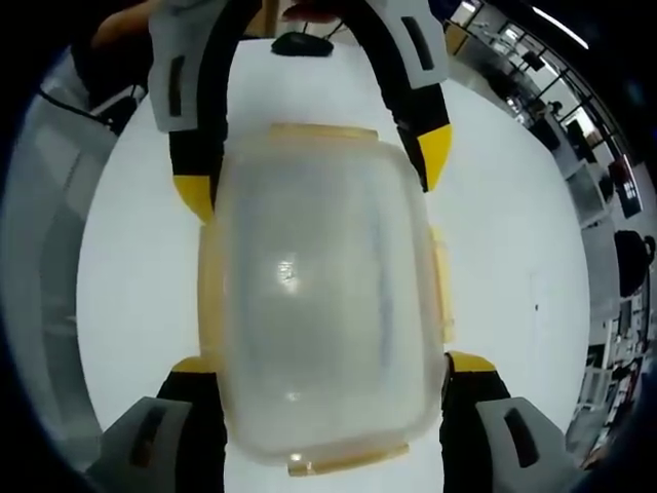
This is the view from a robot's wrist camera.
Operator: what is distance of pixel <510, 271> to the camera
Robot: About 20.7 cm.
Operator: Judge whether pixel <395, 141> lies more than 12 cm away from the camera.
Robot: Yes.
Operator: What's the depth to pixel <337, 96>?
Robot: About 21.6 cm.
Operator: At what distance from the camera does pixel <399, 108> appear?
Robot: About 7.9 cm.
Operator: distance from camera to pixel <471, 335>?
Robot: About 17.4 cm.
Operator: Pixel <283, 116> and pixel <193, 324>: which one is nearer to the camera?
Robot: Pixel <193, 324>.
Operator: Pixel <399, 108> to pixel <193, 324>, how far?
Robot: About 18.5 cm.
